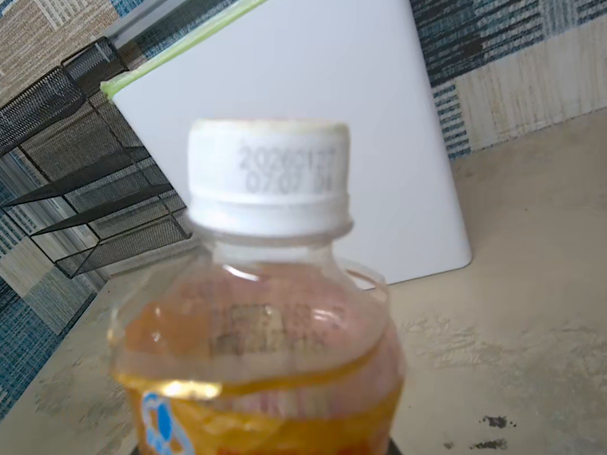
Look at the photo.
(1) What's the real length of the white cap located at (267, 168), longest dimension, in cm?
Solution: 3 centimetres
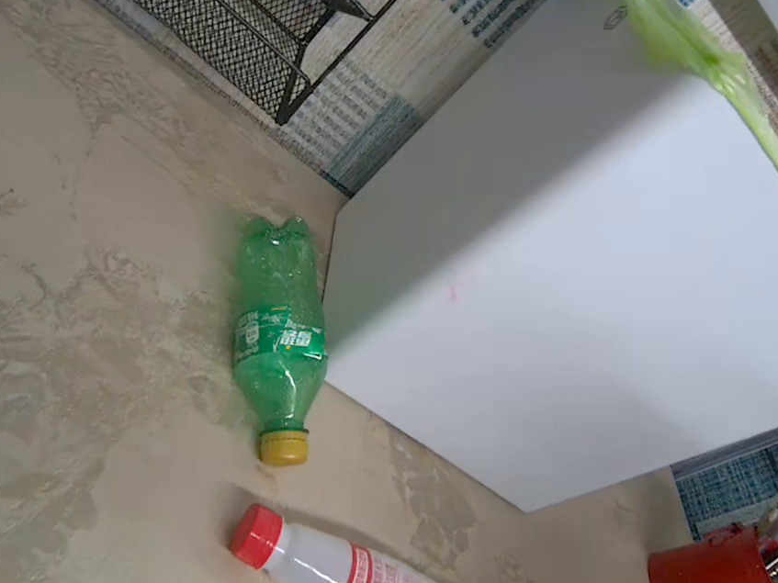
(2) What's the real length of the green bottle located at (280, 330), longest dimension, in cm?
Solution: 15 centimetres
